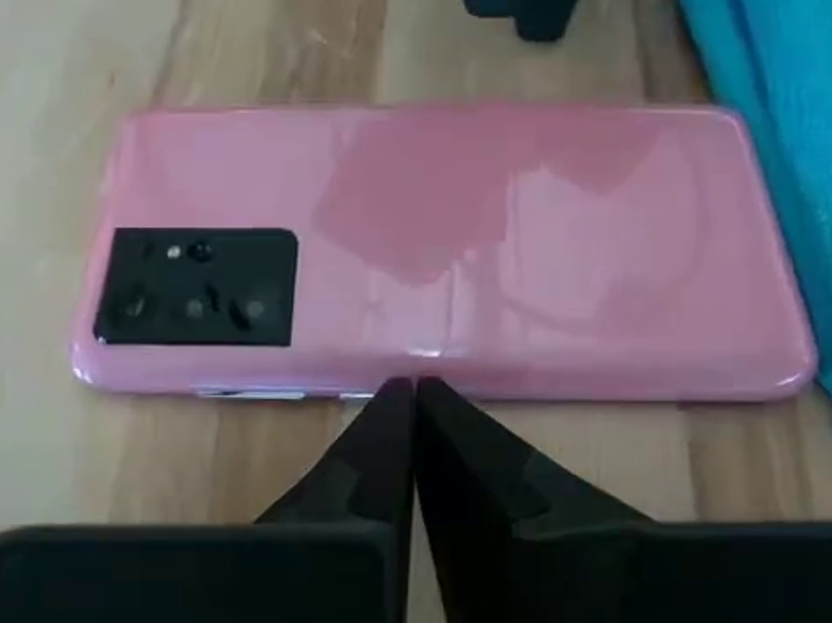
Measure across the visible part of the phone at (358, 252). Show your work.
Actual size ≈ 15.0 cm
Opposite edges: (93, 251), (785, 254)
Size in pixels = √((785 − 93)² + (254 − 251)²) = 692 px
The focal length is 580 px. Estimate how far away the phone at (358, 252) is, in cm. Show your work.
Depth = focal length × actual size / size in pixels = 580 × 15.0 / 692 = 12.6 cm
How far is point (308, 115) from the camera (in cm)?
14.1
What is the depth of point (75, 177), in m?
0.142
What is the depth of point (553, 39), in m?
0.154
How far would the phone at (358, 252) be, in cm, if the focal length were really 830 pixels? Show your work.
Depth = focal length × actual size / size in pixels = 830 × 15.0 / 692 = 18.0 cm
